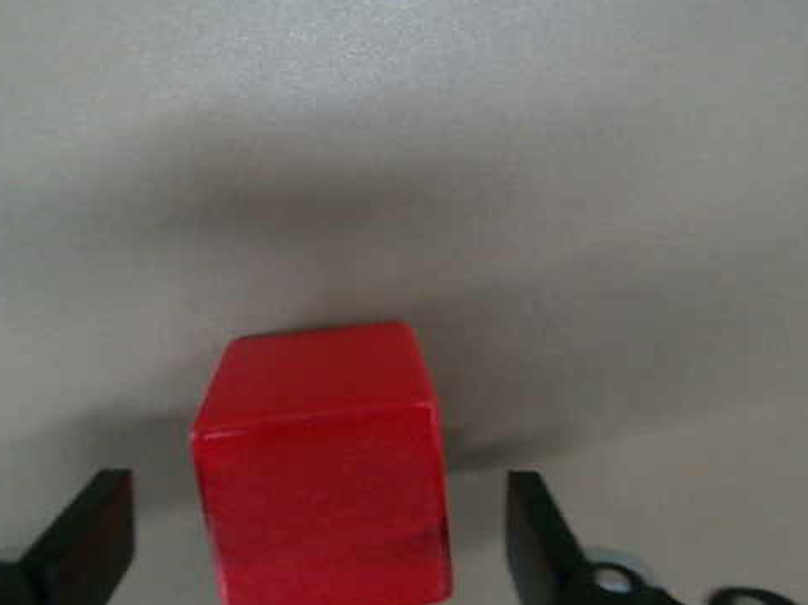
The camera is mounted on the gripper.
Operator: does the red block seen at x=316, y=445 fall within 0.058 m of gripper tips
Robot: yep
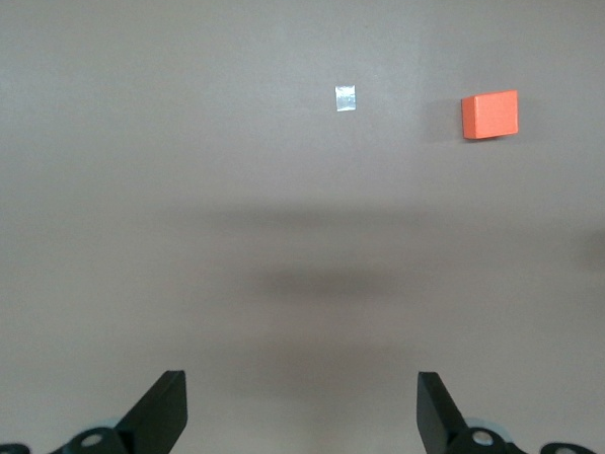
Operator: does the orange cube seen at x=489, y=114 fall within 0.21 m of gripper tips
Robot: nope
